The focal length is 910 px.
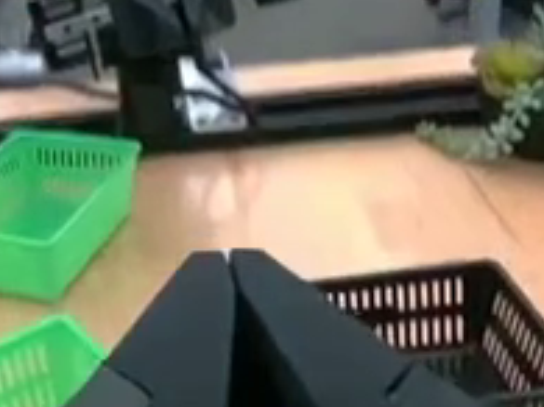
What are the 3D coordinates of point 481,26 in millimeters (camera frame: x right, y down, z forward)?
(662, -581, 3025)

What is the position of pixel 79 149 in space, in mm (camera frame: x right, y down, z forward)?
(-152, -43, 691)

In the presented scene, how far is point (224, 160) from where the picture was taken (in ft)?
2.522

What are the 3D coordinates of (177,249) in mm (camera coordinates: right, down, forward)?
(-71, 32, 650)

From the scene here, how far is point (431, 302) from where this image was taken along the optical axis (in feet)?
1.769

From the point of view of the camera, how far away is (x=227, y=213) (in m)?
0.695

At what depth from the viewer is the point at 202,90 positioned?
0.794m

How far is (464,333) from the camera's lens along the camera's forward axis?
548 mm

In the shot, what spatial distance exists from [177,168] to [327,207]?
14.1 cm

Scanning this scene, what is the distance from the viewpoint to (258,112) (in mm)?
812

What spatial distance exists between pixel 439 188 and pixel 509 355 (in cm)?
22.1

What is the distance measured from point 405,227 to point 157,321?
1.953 feet

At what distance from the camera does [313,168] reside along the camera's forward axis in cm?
75.4

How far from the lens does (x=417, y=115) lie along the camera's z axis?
2.614 feet

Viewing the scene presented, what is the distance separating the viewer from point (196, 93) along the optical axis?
0.793 metres
